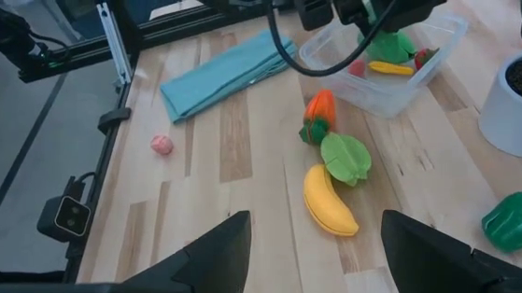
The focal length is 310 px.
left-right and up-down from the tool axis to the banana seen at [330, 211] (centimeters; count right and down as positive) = +3.2, +9.7
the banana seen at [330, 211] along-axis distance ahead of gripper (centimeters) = 18.7
